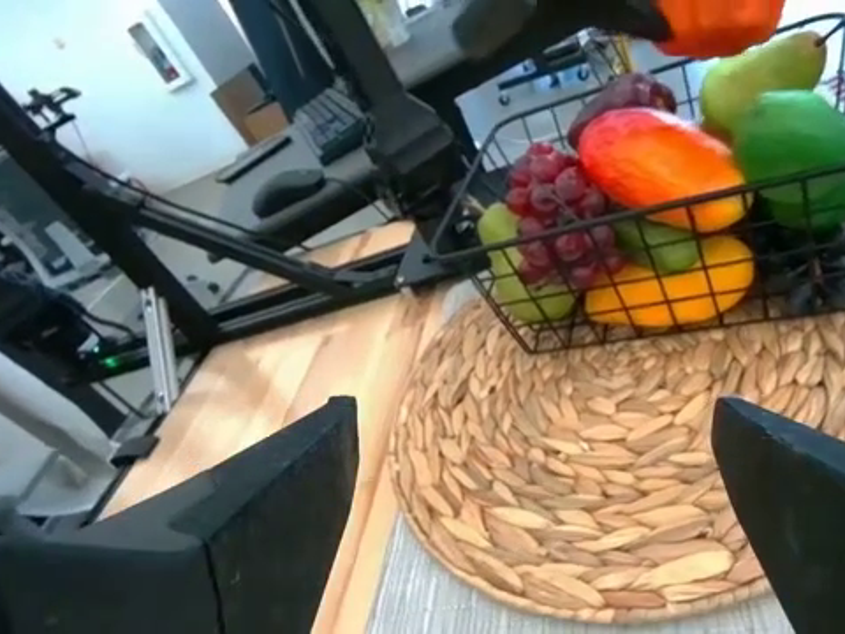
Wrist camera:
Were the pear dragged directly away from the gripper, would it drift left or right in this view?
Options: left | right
right
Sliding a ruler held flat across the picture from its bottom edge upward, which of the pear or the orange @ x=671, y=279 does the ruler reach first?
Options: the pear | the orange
the orange
